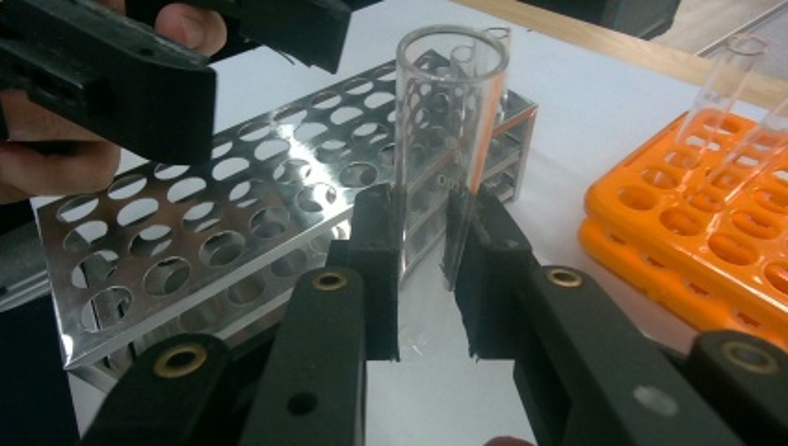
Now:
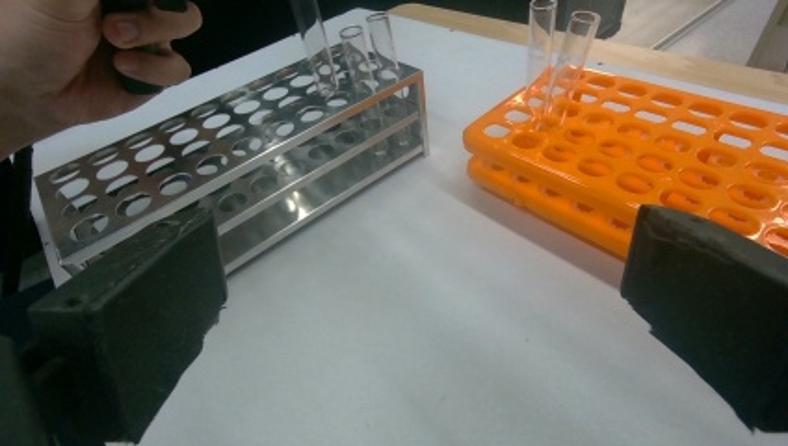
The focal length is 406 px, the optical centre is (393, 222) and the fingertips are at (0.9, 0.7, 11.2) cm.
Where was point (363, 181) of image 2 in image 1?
[440, 232]
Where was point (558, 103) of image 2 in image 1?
[713, 166]
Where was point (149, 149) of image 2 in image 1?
[185, 184]
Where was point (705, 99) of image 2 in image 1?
out of view
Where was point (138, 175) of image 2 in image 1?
[172, 226]
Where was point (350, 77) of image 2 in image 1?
[447, 105]
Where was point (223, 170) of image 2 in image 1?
[288, 234]
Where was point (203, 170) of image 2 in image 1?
[260, 230]
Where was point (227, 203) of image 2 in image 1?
[282, 264]
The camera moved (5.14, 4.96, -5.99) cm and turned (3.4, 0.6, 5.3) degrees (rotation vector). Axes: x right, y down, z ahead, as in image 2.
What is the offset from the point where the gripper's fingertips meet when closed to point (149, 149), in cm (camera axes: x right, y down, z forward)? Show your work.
Same point in image 1: (185, 184)
Lens distortion: small
Corrected for the turn = (185, 184) rotated by (-3.4, -0.6, -5.3) degrees = (179, 228)
Shift in y = 228 − 149 = 79 px
Pixels from centre = 228 − 222 = 6 px
Depth = (focal length × move down − pixels from centre × move ahead) / shift = (406 × 4.96 − 6 × (-5.99)) / 79 = (2013.76 − (-35.94)) / 79 = 2049.7 / 79 = 25.9 cm
Right of the camera = (x − centre x) × depth / focal length = (149 − 393) × 25.9 / 406 = -15.6 cm
Down from the camera = (y − centre y) × depth / focal length = (149 − 222) × 25.9 / 406 = -4.7 cm
Offset = (right, down, depth) − fingertips = (-15.6, -4.7, 25.9) − (0.9, 0.7, 11.2) = (-16.5, -5.4, 14.7) cm
Is that point where the fingertips would close? no
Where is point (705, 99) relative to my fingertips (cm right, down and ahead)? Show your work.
Same point in image 1: out of view, so can't triangulate
Depth ≈ 25.5 cm
Right of the camera ≈ 19.8 cm
Down from the camera ≈ -7.8 cm
Offset = (right, down, depth) − fingertips = (19.8, -7.8, 25.5) − (0.9, 0.7, 11.2) = (18.9, -8.5, 14.3) cm
Is that point where the fingertips would close? no
